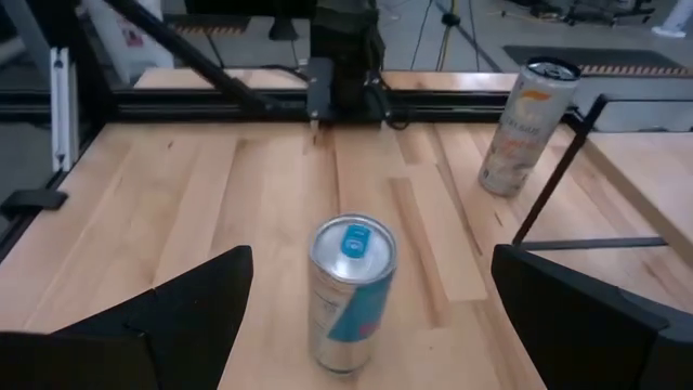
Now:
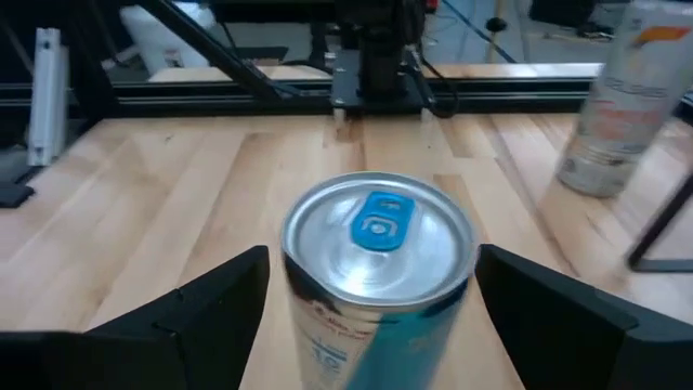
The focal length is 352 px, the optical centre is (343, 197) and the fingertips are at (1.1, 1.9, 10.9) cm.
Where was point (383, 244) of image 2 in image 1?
[356, 254]
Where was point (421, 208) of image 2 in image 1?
[374, 234]
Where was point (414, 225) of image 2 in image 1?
[370, 244]
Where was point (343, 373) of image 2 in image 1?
[337, 313]
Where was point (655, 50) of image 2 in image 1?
[533, 104]
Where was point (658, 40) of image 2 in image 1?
[534, 98]
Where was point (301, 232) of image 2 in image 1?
[317, 246]
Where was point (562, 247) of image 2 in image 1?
[474, 234]
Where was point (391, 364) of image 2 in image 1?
[357, 307]
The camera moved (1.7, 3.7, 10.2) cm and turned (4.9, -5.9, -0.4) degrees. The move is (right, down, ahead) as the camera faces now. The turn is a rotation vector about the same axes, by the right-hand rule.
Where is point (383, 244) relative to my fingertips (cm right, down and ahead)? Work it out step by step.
Match in image 1: (356, 254)
Lens distortion: small
Without the rotation = (356, 254) rotated by (-4.9, 5.9, 0.4) degrees = (393, 286)
Parallax in y = 286 - 244 = 42 px
Pixels from centre = 286 - 197 = 89 px
Depth = (focal length · move down - pixels from centre · move ahead) / parallax = (352 · 3.7 - 89 · 10.2) / 42 = (1302.4 - 907.8) / 42 = 394.6 / 42 = 9.4 cm
Right of the camera = (x - centre x) · depth / focal length = (383 - 343) · 9.4 / 352 = 1.1 cm
Down from the camera = (y - centre y) · depth / focal length = (244 - 197) · 9.4 / 352 = 1.3 cm
From the fingertips = (right, down, depth) - fingertips = (1.1, 1.3, 9.4) - (1.1, 1.9, 10.9) = (0.0, -0.6, -1.5) cm
Between the fingers? maybe
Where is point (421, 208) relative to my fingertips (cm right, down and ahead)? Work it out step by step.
Match in image 1: (374, 234)
Lens distortion: small
Without the rotation = (374, 234) rotated by (-4.9, 5.9, 0.4) degrees = (411, 266)
Parallax in y = 266 - 208 = 58 px
Pixels from centre = 266 - 197 = 69 px
Depth = (focal length · move down - pixels from centre · move ahead) / parallax = (352 · 3.7 - 69 · 10.2) / 58 = (1302.4 - 703.8) / 58 = 598.6 / 58 = 10.3 cm
Right of the camera = (x - centre x) · depth / focal length = (421 - 343) · 10.3 / 352 = 2.3 cm
Down from the camera = (y - centre y) · depth / focal length = (208 - 197) · 10.3 / 352 = 0.3 cm
From the fingertips = (right, down, depth) - fingertips = (2.3, 0.3, 10.3) - (1.1, 1.9, 10.9) = (1.2, -1.6, -0.6) cm
Between the fingers? maybe
